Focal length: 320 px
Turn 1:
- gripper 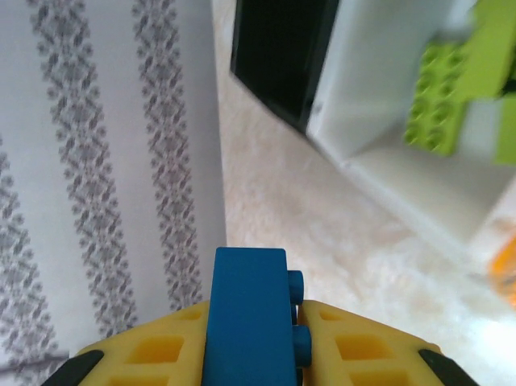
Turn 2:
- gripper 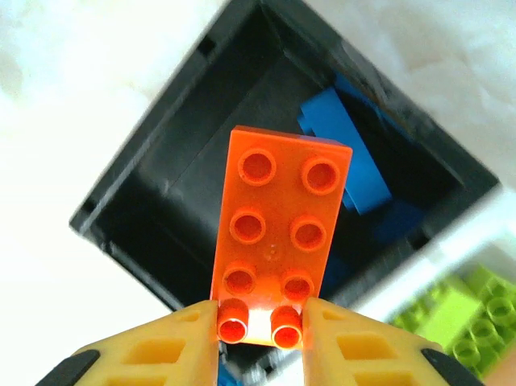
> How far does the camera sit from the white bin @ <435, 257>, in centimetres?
About 19.8 cm.
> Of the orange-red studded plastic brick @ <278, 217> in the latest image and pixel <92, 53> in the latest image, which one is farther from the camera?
Pixel <92, 53> in the latest image.
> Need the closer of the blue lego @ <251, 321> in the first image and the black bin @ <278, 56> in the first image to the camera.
The blue lego.
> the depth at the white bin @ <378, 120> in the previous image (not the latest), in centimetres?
About 21.5 cm.
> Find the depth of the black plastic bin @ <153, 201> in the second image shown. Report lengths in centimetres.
About 21.0 cm.
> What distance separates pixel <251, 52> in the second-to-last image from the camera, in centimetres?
About 26.8 cm.
